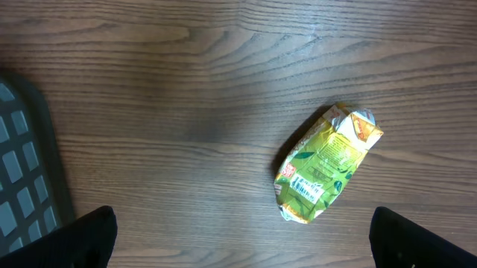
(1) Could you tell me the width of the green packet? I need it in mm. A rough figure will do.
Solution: 66 mm.
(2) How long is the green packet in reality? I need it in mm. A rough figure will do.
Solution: 141 mm.
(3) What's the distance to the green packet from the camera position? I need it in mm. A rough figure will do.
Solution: 243 mm.
